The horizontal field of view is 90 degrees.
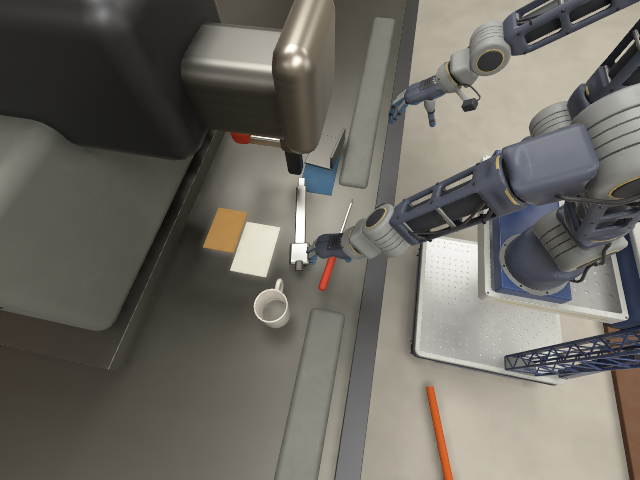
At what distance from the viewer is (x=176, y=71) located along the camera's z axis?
1.452 feet

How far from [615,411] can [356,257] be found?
1638 mm

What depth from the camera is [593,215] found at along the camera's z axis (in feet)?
1.429

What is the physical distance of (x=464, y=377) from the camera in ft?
4.884

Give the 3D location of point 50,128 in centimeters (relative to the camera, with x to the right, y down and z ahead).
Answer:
(-43.2, -17.9, 51.1)

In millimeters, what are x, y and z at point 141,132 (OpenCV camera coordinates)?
(-266, -160, 476)

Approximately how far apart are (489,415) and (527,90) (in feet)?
7.118

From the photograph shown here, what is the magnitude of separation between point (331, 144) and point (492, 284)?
609 mm

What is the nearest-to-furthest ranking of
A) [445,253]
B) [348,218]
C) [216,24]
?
[216,24], [348,218], [445,253]

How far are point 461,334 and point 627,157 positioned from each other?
1238mm

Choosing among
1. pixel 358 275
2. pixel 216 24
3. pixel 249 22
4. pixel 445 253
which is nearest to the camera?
pixel 216 24

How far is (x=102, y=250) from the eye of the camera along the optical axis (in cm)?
65.1

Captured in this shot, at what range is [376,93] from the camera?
1100 mm

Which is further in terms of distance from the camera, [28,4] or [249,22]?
[249,22]

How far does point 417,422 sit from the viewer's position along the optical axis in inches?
55.74

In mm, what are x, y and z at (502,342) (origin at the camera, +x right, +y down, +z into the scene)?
(789, 443, 1380)

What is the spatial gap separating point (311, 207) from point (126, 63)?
1.943 ft

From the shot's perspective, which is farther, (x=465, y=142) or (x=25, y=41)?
(x=465, y=142)

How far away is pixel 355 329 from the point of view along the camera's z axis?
2.522 feet

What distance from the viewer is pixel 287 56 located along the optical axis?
376 mm

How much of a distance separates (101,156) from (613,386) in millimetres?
2116

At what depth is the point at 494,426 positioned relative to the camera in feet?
4.596

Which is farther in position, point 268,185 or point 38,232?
point 268,185
